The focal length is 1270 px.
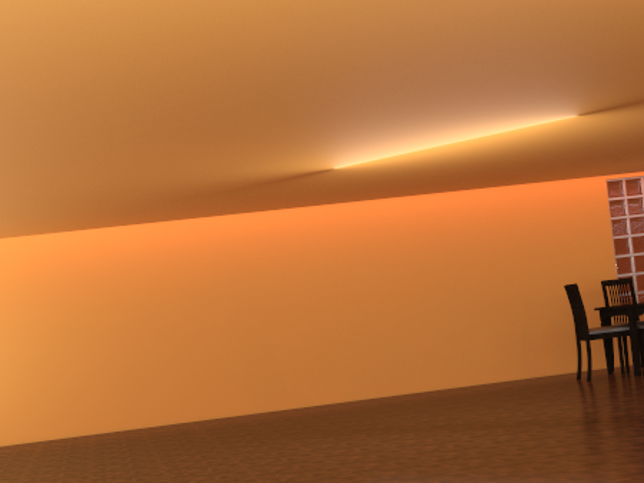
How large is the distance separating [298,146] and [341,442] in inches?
73.1

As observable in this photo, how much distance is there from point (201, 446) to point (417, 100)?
3425 millimetres

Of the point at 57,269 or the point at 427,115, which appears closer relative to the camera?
the point at 427,115

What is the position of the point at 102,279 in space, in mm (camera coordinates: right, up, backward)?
(-1884, -326, -10864)

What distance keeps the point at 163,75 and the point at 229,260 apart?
6427mm

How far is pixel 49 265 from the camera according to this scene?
10798 mm

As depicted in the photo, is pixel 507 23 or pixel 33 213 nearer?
pixel 507 23

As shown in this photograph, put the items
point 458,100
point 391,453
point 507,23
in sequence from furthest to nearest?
point 391,453 > point 458,100 > point 507,23

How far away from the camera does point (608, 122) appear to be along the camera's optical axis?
7611 millimetres

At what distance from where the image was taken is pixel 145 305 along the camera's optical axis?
35.8 ft

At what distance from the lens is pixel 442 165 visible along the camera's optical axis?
348 inches

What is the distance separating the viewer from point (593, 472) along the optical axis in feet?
17.0

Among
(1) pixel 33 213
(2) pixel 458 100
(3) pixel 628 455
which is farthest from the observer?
(1) pixel 33 213

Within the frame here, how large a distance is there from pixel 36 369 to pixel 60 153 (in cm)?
484

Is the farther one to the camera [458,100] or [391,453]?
[391,453]

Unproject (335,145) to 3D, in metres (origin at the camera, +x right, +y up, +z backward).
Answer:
(0.07, 0.53, -7.15)

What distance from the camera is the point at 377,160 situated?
8125 mm

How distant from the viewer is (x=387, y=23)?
431 centimetres

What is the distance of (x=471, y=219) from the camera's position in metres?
11.5

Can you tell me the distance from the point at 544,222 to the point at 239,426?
3.60 metres

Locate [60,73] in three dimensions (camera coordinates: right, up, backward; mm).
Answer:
(-907, 581, -4458)

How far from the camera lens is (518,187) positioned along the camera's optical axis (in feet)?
38.0

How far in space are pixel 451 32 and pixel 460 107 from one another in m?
1.80
